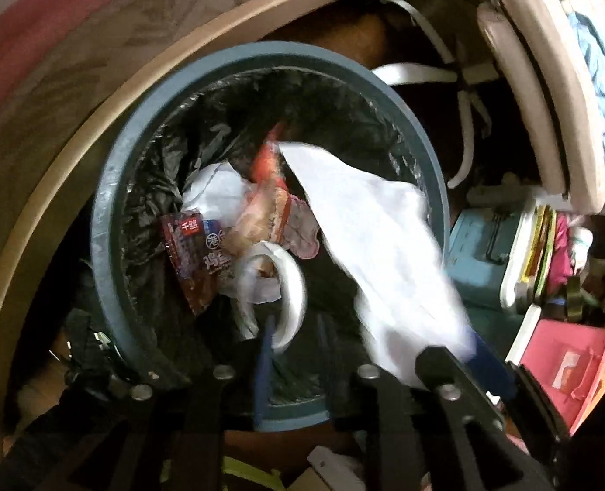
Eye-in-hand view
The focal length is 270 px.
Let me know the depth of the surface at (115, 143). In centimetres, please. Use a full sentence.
In this image, the depth of the surface at (115, 143) is roughly 9.6 cm.
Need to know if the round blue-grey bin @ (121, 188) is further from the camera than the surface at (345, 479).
No.
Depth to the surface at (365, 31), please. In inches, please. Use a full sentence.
Along the camera's viewing axis, the surface at (365, 31) is 20.4 in out.
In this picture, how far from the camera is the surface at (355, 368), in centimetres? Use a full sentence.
The range from the camera to the surface at (355, 368) is 8.1 cm.
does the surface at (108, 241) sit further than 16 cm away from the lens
No.
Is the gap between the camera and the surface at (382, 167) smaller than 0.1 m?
No.
